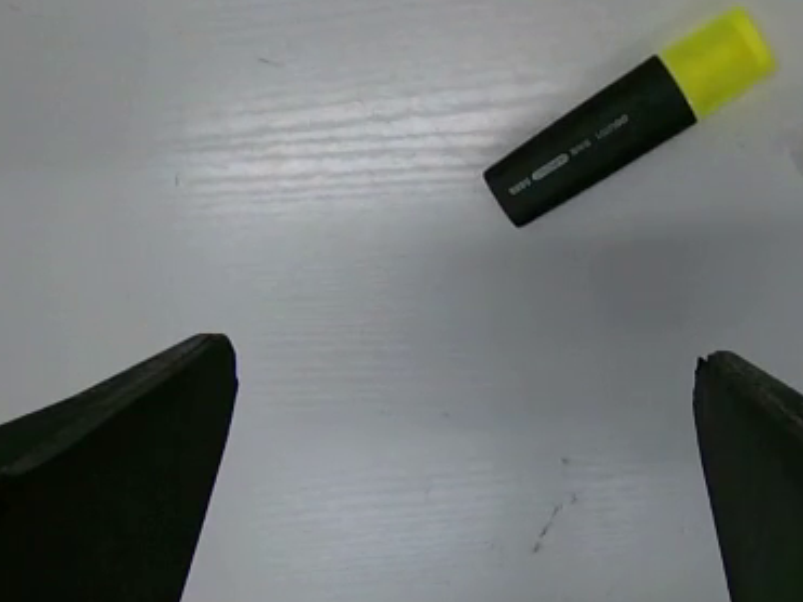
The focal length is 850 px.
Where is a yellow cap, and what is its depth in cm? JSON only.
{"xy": [717, 61], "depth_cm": 28.6}
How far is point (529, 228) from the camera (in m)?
0.312
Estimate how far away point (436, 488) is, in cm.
32.7
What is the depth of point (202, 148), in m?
0.313
